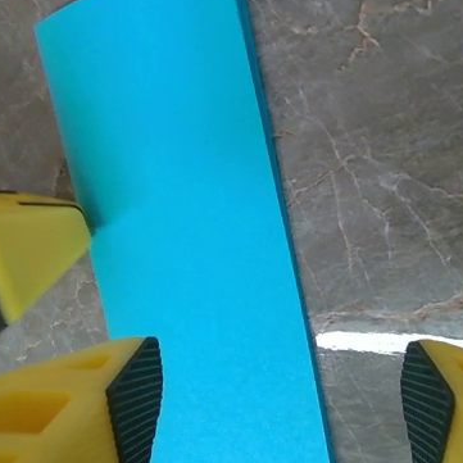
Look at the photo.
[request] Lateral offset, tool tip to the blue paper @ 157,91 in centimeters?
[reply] left: 3.8 cm
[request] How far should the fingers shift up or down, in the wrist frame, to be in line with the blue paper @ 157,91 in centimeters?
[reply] up: 2.7 cm
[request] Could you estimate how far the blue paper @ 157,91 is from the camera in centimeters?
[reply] 15.4 cm
